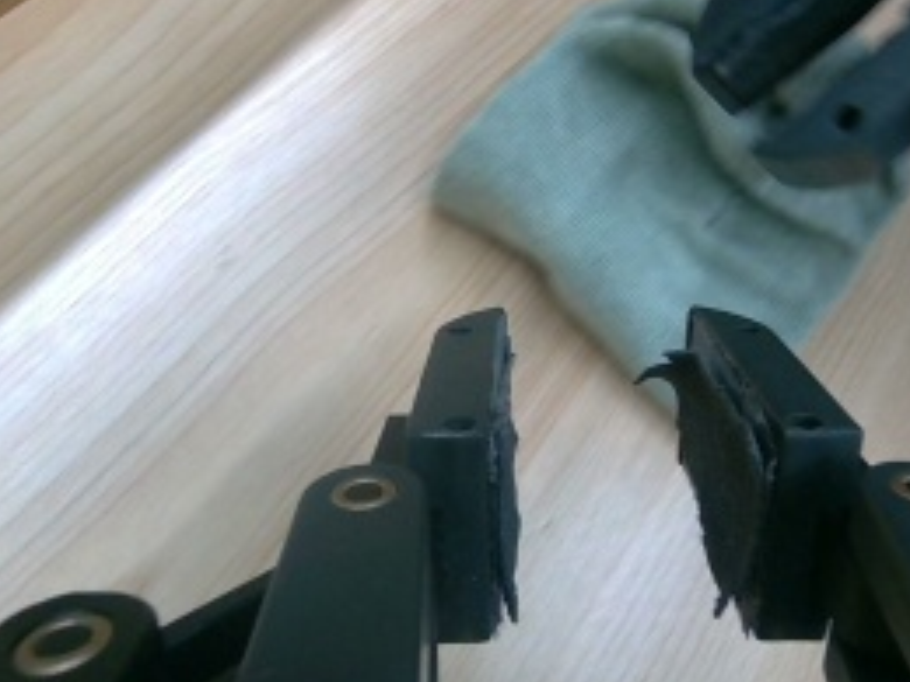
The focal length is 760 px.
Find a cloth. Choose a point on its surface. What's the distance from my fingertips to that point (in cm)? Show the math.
Where the fingertips would meet: pixel (576, 352), depth: about 10.8 cm
Cloth: pixel (600, 169), depth: about 16.4 cm
Forward = object depth - fingertip depth = 16.4 - 10.8 = 5.6 cm
Right of the fingertips: about 0.8 cm
Down from the fingertips: about -4.2 cm
Straight-line distance = sqrt(forward^2 + right^2 + down^2) = sqrt(5.6^2 + 0.8^2 + (-4.2)^2) = 7.0 cm
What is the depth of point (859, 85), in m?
0.089
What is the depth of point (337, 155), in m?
0.159
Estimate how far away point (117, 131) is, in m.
0.147
